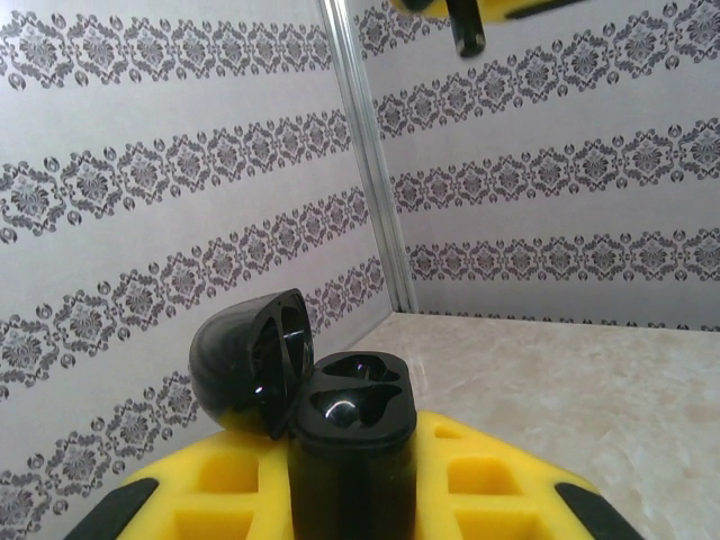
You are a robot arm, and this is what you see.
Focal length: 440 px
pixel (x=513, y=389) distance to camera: 51.2 cm.
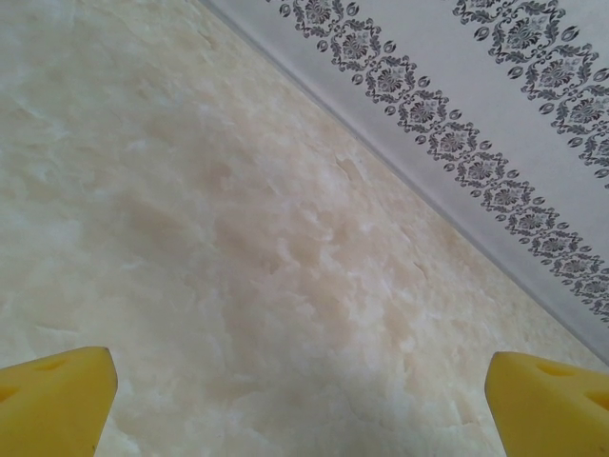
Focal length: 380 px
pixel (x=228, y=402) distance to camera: 27.4 cm.
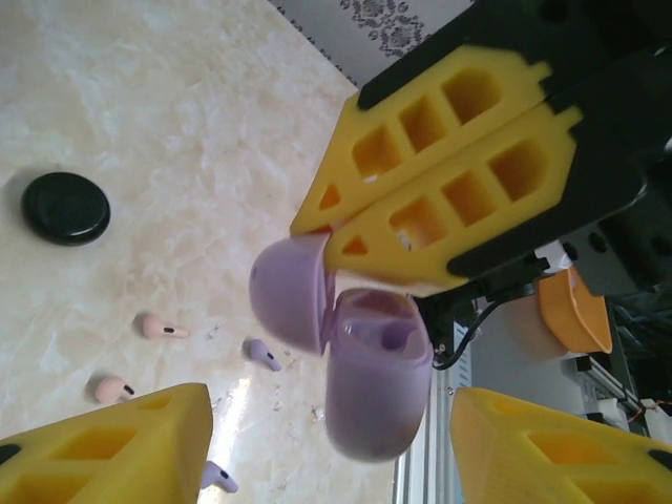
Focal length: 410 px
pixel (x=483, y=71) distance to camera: 8.6 cm.
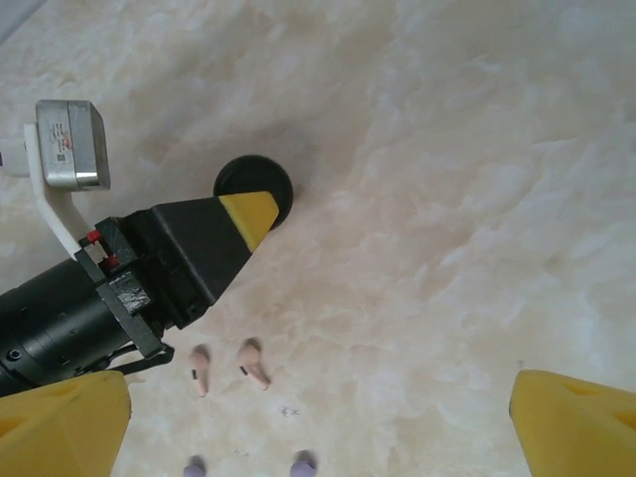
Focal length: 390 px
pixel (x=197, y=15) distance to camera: 34.1 cm.
